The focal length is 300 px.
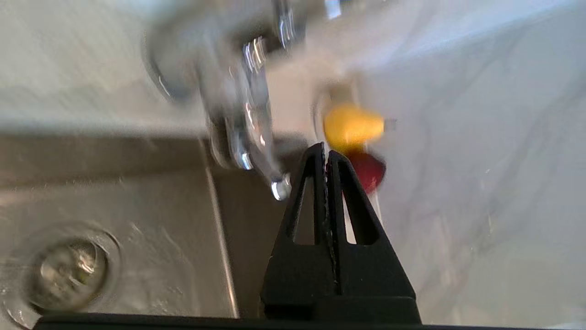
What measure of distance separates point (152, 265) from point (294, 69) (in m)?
0.344

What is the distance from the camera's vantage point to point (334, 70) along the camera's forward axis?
19.05 inches

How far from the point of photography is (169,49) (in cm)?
22.6

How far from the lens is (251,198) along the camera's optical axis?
1.681 feet

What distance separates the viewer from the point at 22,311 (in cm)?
29.6

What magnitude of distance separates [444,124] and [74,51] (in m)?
0.477

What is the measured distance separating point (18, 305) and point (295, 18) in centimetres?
37.5

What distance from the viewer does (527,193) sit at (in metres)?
0.427

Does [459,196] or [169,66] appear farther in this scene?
[459,196]

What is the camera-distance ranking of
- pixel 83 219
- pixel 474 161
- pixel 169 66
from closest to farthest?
pixel 169 66, pixel 83 219, pixel 474 161

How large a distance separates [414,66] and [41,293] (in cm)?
58.4

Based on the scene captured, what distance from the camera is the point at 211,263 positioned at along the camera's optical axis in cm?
51.0

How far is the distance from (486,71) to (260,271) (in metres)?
0.478

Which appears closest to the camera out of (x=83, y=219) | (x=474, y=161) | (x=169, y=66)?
(x=169, y=66)

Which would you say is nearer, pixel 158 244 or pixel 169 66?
pixel 169 66

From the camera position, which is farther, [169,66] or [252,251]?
[252,251]

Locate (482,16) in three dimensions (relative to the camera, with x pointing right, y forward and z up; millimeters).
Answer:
(251, 392, 203)

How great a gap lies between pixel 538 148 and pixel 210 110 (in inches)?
17.96

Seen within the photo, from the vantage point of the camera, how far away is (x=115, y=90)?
0.206 metres

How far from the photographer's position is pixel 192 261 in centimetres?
47.8

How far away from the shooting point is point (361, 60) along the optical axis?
1.534 feet

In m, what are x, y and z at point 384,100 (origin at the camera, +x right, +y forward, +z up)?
(0.159, 0.519, 0.121)

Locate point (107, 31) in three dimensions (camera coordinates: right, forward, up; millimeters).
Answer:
(-132, 209, 97)
